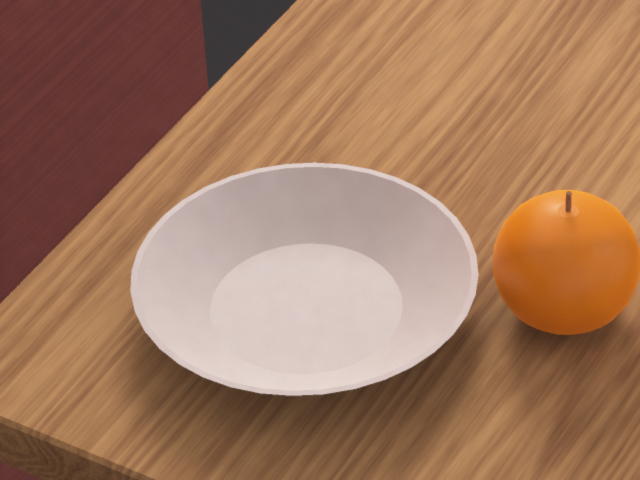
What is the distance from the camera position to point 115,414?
105.3cm

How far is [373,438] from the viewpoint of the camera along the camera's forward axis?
1.036 meters

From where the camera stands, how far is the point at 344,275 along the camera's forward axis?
1108 mm

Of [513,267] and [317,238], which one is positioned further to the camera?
[317,238]

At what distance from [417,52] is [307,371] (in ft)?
0.789

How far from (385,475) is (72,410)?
14.1cm

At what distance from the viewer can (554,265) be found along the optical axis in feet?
3.410

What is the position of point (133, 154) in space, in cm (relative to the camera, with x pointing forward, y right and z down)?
(190.4, -14.5, -6.7)

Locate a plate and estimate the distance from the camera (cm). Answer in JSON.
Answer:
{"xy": [304, 279], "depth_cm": 110.7}

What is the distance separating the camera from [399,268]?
110.7 centimetres

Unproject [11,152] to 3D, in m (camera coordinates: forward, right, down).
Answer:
(1.746, -0.221, -0.063)

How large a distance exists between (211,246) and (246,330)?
53 mm

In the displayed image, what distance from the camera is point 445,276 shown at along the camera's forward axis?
3.566 feet

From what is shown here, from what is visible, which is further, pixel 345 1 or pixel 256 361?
pixel 345 1

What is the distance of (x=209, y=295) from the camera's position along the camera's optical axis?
110.1cm

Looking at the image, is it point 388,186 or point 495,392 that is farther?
point 388,186

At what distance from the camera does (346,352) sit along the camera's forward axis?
42.13 inches

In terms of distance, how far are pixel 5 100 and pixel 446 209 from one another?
0.675 meters
